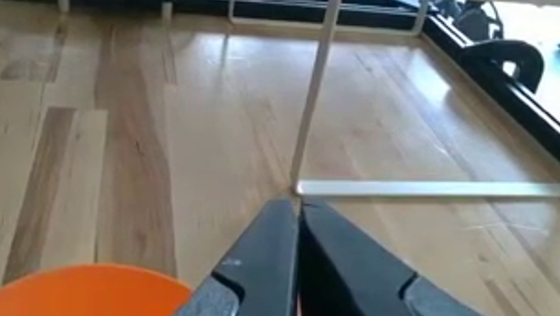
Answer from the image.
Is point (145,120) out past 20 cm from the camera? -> Yes
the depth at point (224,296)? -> 7.1 cm
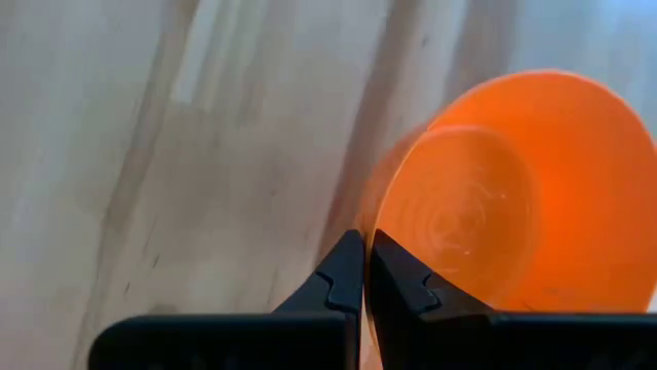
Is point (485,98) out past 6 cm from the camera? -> Yes
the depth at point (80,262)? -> 13.9 cm
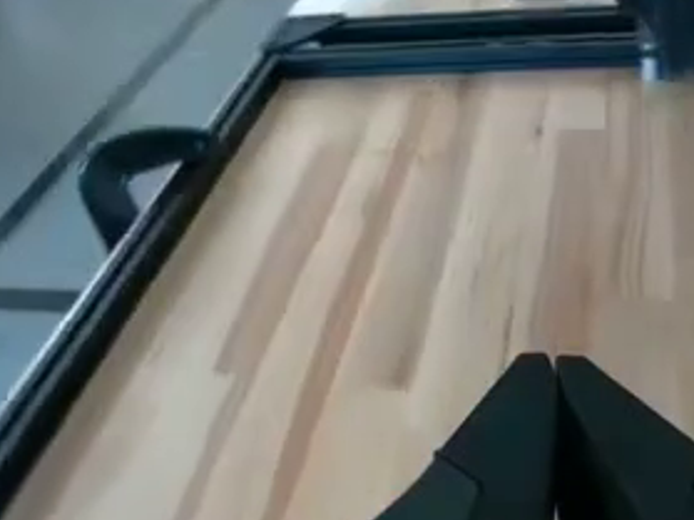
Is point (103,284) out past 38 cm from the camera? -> Yes
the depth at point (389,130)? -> 62.9 cm
